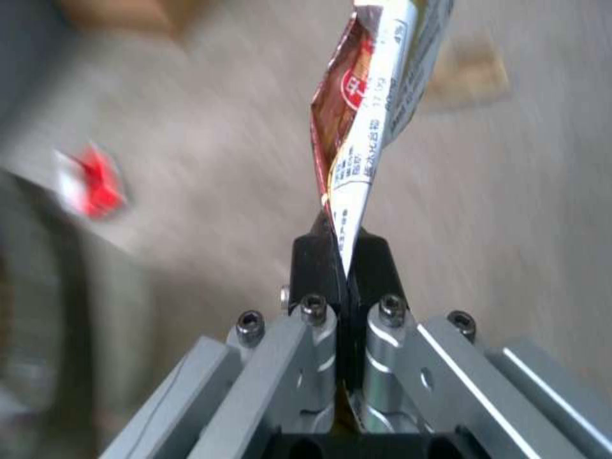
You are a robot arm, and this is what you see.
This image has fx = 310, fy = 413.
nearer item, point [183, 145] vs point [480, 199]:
point [480, 199]
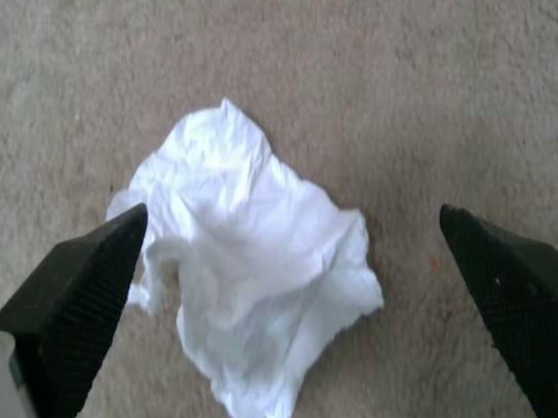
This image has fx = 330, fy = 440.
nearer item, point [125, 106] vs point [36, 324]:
point [36, 324]
